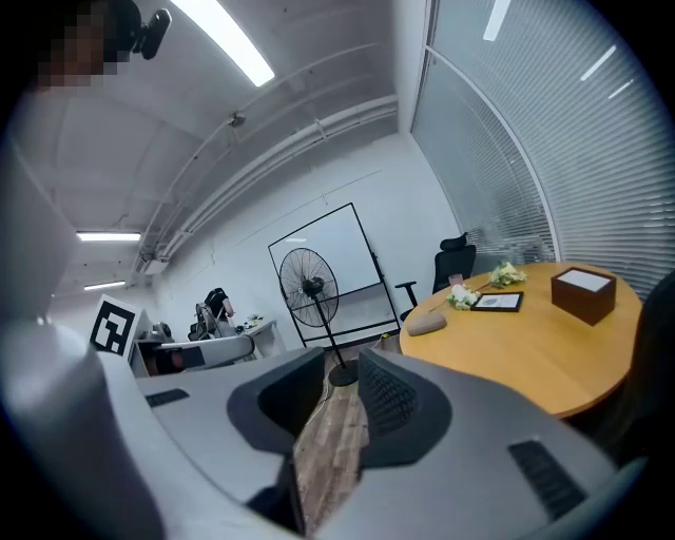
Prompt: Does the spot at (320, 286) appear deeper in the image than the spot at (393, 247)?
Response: no

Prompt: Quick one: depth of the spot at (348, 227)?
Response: approx. 1.60 metres

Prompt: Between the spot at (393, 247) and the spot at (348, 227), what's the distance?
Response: approx. 0.62 metres

